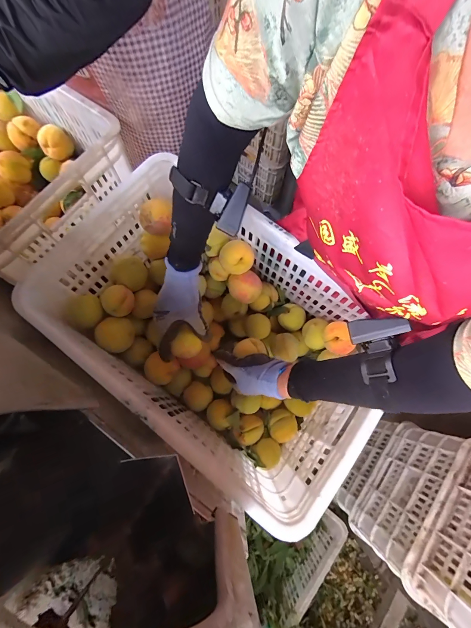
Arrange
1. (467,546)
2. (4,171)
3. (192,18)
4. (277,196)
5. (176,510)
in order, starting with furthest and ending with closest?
(277,196), (4,171), (467,546), (192,18), (176,510)

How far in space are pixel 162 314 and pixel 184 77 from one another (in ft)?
1.311

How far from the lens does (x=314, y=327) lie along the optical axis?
1.891ft

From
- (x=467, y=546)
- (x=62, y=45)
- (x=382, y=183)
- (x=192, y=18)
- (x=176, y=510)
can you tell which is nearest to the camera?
(x=382, y=183)

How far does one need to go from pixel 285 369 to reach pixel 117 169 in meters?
0.496

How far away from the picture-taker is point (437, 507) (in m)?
0.602

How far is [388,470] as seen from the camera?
2.688 feet

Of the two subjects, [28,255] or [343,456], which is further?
[28,255]

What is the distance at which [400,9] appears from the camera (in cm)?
15.0

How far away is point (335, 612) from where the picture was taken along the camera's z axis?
1122 millimetres

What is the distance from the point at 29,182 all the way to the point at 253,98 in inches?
27.23

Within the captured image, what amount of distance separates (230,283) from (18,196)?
581mm

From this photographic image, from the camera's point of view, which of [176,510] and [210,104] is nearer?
[176,510]

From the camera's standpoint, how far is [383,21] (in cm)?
15.7

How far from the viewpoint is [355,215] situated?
234 mm

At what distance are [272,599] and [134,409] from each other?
3.786ft

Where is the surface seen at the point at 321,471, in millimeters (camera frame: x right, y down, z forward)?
(118, 217, 392)

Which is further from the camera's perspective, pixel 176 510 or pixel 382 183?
pixel 176 510

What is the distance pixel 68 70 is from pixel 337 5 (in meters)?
0.318

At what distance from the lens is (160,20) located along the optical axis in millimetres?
403

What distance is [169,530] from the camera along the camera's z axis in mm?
263

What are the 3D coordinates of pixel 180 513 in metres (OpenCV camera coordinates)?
(-0.051, 0.188, 0.269)

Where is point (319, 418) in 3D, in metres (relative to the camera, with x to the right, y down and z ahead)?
(0.155, 0.193, 0.524)
